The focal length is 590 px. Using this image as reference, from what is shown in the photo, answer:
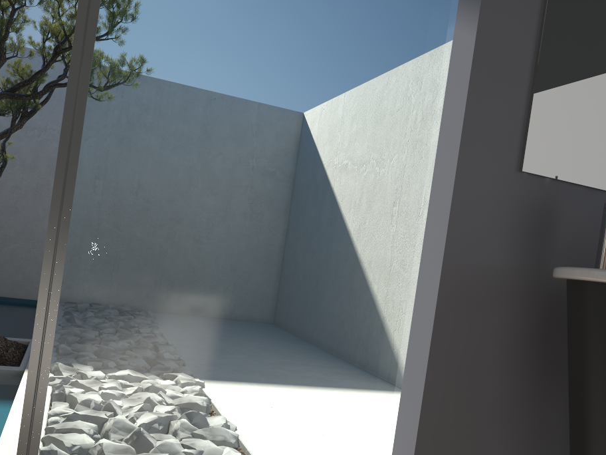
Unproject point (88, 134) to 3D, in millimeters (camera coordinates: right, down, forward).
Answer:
(-456, -197, 1261)

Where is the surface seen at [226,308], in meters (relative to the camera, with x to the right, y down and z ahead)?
(-0.18, 0.19, 1.37)

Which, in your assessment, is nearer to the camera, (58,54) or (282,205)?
(282,205)

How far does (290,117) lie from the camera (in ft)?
4.67

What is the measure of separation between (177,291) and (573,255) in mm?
1053

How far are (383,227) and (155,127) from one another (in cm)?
61

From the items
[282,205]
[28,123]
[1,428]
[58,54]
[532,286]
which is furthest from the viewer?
[28,123]

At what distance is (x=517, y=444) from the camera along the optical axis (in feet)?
5.03

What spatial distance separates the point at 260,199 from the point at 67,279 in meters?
0.46

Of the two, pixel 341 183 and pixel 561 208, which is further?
pixel 561 208

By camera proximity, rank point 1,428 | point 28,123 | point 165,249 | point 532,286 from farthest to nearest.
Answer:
point 28,123 → point 1,428 → point 532,286 → point 165,249

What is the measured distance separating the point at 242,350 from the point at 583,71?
1.14m

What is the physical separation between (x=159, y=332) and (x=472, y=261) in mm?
782

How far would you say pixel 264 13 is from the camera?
140 cm

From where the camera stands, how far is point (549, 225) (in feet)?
5.12

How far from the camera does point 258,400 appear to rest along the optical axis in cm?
140

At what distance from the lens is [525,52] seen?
5.01 feet

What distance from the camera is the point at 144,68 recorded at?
4.28 ft

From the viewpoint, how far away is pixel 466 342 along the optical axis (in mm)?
1473

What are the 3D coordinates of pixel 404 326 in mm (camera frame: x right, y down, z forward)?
(267, 260, 1540)

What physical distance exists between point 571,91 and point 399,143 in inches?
18.7

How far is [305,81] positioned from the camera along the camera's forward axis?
4.72ft
